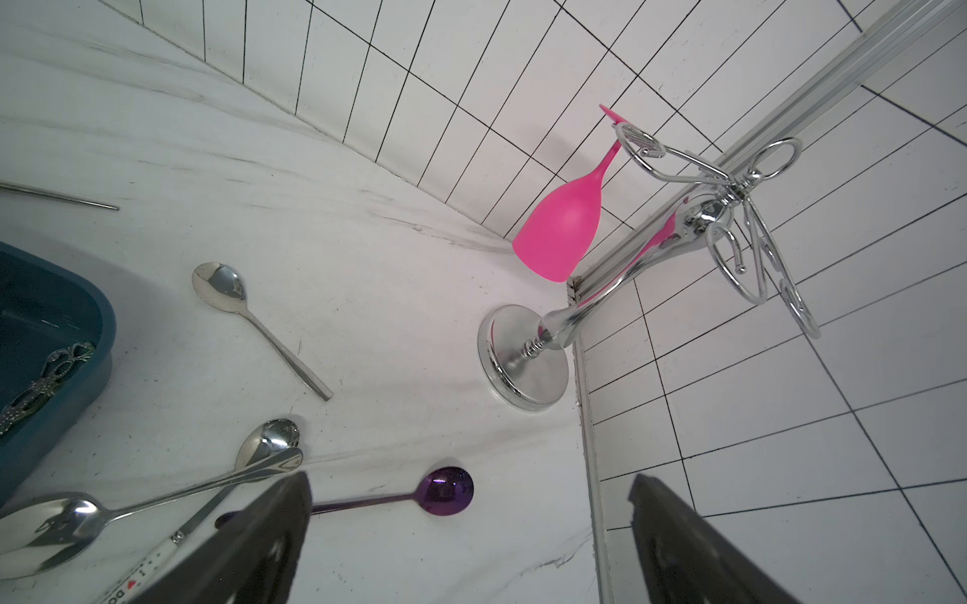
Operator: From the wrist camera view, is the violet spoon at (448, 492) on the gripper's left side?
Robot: Yes
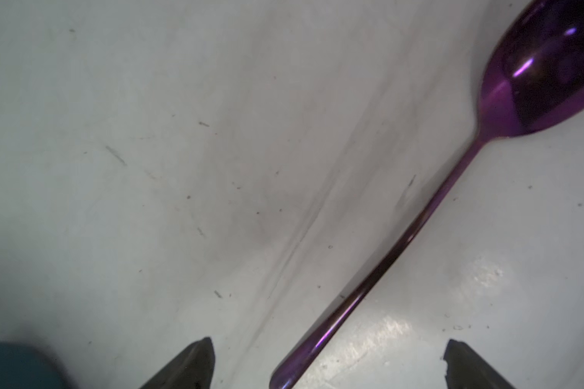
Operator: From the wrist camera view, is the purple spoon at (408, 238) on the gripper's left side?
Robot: No
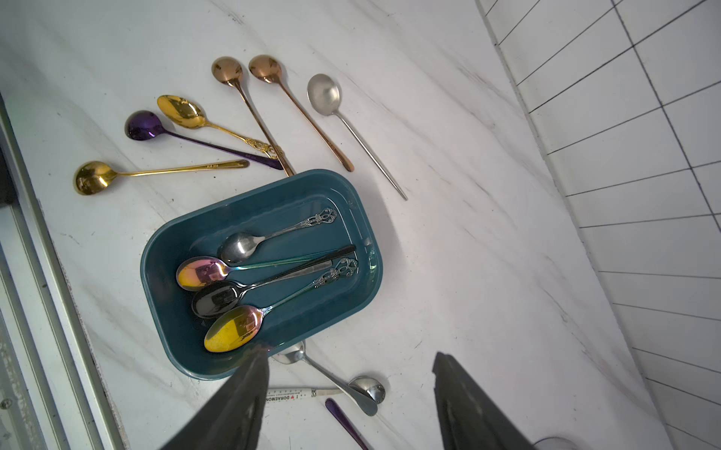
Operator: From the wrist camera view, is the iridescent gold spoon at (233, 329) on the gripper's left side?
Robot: Yes
